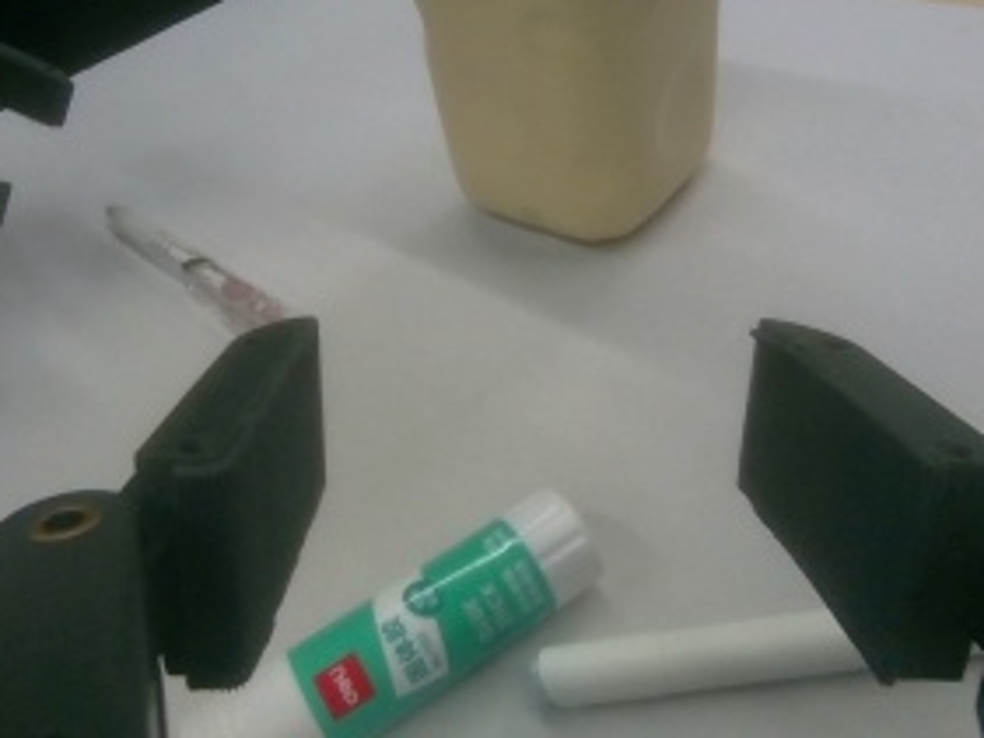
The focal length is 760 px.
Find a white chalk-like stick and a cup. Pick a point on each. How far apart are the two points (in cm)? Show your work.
White chalk-like stick: pixel (695, 655), depth ≈ 16.1 cm
Cup: pixel (565, 57), depth ≈ 22.6 cm
Offset across the image ≈ 15.1 cm
Depth offset = 22.6 − 16.1 = 6.5 cm
Total distance = √(offset across the image² + depth offset²) = √(15.1² + 6.5²) = 16.4 cm
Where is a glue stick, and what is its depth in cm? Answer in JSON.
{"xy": [435, 624], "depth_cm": 16.3}
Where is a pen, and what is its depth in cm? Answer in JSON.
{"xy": [197, 271], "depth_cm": 31.1}
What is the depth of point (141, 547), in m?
0.066
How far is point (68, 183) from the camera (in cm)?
39.2
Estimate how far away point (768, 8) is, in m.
0.392
